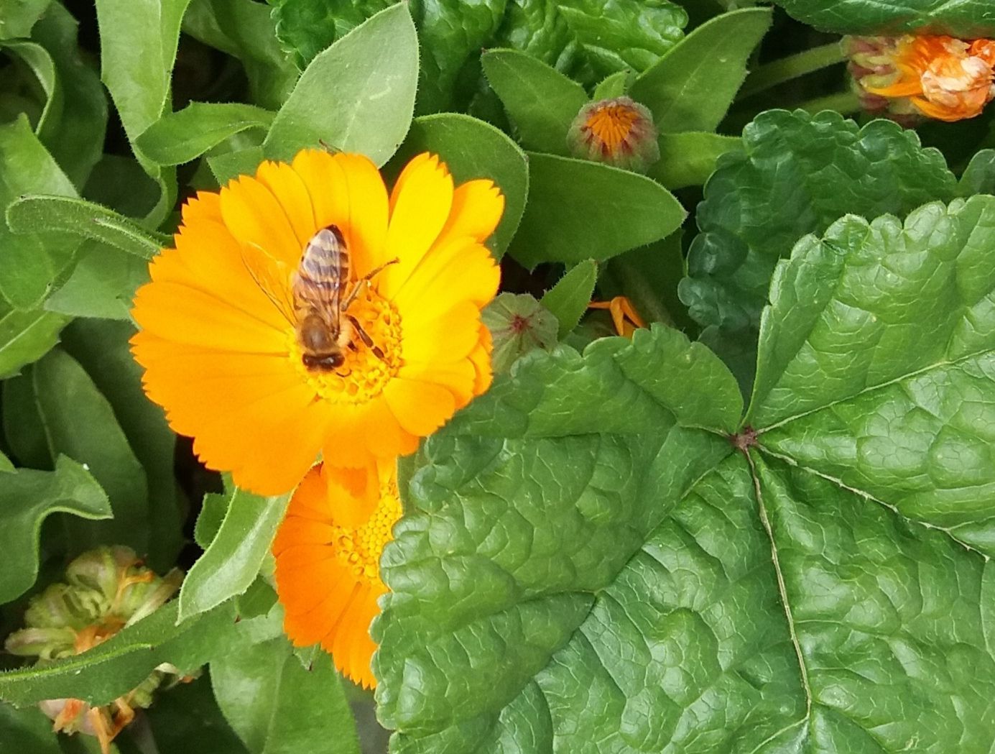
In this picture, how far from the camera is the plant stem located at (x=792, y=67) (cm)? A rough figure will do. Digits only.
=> 19
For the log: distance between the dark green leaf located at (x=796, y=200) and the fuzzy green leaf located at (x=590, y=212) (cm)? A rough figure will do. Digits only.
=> 2
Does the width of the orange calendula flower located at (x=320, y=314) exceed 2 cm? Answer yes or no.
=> yes
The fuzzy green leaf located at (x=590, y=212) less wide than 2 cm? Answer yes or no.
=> yes
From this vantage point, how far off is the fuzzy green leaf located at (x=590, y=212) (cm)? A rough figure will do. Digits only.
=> 17
